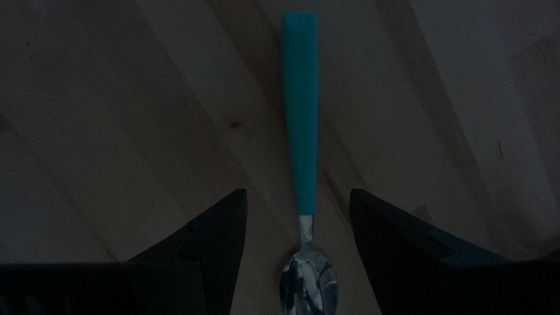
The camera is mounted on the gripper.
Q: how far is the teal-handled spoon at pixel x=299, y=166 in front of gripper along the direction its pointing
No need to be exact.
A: About 53 millimetres.
